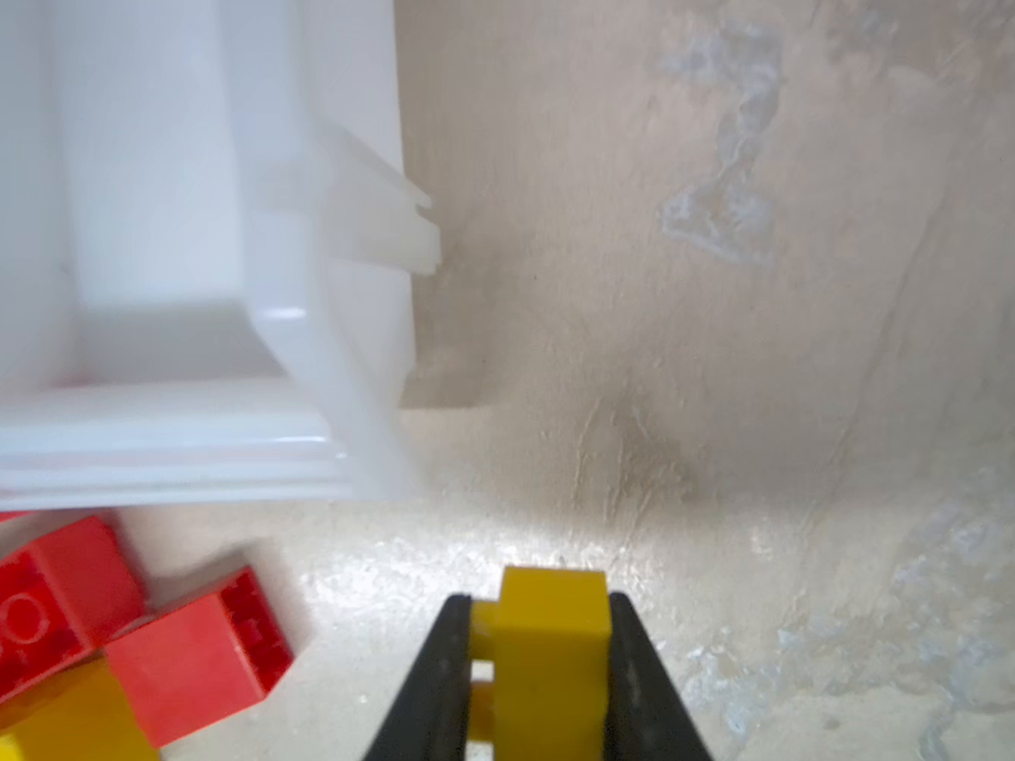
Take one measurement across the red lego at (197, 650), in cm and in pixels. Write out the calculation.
Physical size ≈ 3.3 cm
Edges: (176, 608), (229, 714)
Apparent size = √((229 - 176)² + (714 - 608)²) = 119 px
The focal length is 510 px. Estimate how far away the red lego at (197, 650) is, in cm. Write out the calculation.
Depth = focal length × physical size / apparent size = 510 × 3.3 / 119 = 14.1 cm
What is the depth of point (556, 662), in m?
0.078
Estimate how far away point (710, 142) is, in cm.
13.8
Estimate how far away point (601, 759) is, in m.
0.080
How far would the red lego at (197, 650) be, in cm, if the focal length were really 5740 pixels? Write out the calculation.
Depth = focal length × physical size / apparent size = 5740 × 3.3 / 119 = 159.2 cm
